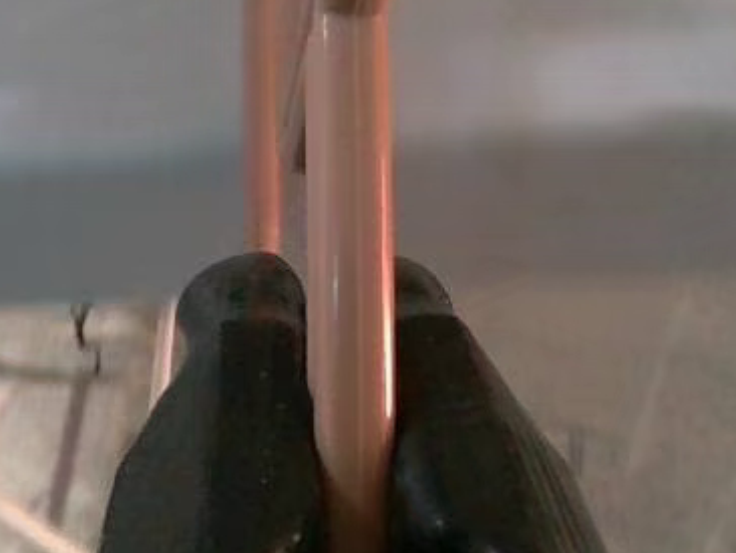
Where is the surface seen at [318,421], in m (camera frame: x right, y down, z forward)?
(-0.004, 0.011, 0.065)

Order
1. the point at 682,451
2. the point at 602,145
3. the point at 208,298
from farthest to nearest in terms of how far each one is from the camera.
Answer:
the point at 682,451
the point at 602,145
the point at 208,298

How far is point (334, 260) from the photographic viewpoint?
66 mm

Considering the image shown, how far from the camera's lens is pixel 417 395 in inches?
2.66

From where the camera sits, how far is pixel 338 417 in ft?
0.21

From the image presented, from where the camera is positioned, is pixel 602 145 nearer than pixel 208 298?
No

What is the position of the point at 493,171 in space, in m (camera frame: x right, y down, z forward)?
(0.025, -0.021, 0.173)

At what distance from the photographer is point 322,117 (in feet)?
0.23

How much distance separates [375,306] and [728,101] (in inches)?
5.81

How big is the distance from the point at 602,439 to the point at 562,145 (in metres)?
0.87

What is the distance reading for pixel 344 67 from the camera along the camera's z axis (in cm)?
6.9

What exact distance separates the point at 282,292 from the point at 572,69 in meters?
0.13

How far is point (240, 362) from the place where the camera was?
67 mm

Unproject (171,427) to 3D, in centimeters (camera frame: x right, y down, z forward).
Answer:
(-1.5, 1.2, 6.3)

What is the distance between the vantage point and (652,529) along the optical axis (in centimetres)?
91.2

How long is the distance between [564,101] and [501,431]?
0.13m

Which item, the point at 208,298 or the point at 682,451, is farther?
the point at 682,451

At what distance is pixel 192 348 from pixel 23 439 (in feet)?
3.25

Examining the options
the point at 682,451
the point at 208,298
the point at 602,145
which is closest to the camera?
the point at 208,298

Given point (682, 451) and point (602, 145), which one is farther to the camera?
point (682, 451)

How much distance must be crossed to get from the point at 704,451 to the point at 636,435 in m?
0.07

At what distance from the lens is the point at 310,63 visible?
71 mm

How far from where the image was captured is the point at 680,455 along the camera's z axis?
3.209 feet
